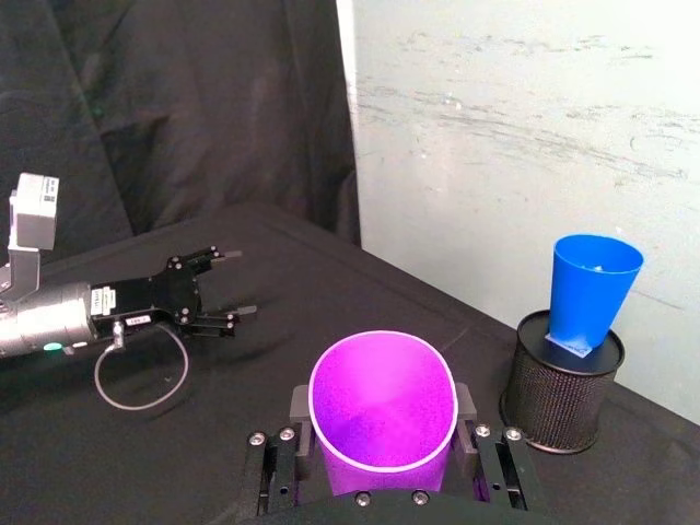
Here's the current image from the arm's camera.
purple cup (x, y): x=383, y=410
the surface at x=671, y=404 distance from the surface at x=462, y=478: 0.51 m
